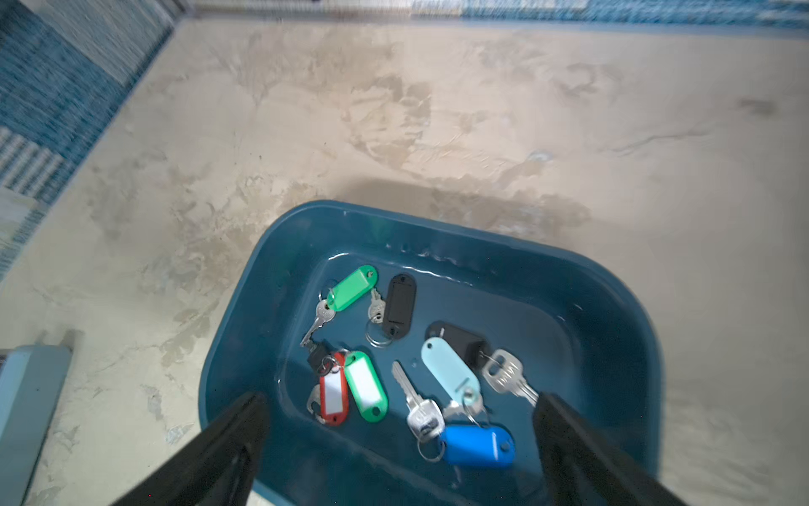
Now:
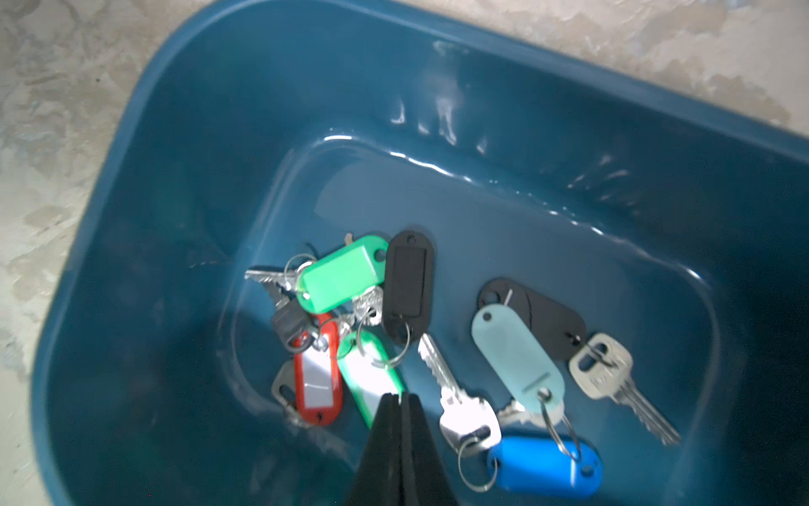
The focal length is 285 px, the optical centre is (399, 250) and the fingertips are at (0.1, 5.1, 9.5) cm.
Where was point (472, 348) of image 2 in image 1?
[422, 367]
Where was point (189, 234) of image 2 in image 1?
[265, 313]
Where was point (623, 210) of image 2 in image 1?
[501, 278]
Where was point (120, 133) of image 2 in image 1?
[248, 264]
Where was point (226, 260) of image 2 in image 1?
[281, 330]
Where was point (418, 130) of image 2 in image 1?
[385, 246]
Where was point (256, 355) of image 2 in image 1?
[297, 384]
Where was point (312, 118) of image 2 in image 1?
[330, 246]
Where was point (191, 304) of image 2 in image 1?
[262, 353]
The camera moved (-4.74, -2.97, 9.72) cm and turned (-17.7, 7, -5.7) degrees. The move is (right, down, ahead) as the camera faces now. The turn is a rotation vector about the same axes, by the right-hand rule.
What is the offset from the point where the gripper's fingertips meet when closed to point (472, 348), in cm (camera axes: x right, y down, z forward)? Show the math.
In image 1: (422, 367)
Lens distortion: small
Corrected for the turn = (422, 367) rotated by (17.7, -7, 5.7) degrees = (380, 273)
Parallax in x = 380 - 472 = -92 px
Pixels from centre = 380 - 399 = -19 px
Depth = (focal length × move right - pixels from centre × move ahead) / parallax = (285 × (-4.74) - (-19) × 9.72) / (-92) = (-1350.9 - (-184.68)) / (-92) = -1166.22 / (-92) = 12.7 cm
Right of the camera ≈ 3.2 cm
Down from the camera ≈ 4.0 cm
From the fingertips = (right, down, depth) - fingertips = (3.2, 4.0, 12.7) - (0.1, 5.1, 9.5) = (3.1, -1.1, 3.2) cm
Between the fingers? no
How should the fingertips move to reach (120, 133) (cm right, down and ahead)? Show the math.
In image 1: (248, 264)
Lens distortion: small
Corrected for the turn = (248, 264) rotated by (17.7, -7, 5.7) degrees = (196, 152)
Parallax in x = 196 - 120 = 76 px
Pixels from centre = 196 - 399 = -203 px
Depth = (focal length × move right - pixels from centre × move ahead) / parallax = (285 × (-4.74) - (-203) × 9.72) / 76 = (-1350.9 - (-1973.16)) / 76 = 622.26 / 76 = 8.2 cm
Right of the camera ≈ -8.0 cm
Down from the camera ≈ -3.2 cm
From the fingertips = (right, down, depth) - fingertips = (-8.0, -3.2, 8.2) - (0.1, 5.1, 9.5) = (-8.1, -8.3, -1.3) cm
Between the fingers? no
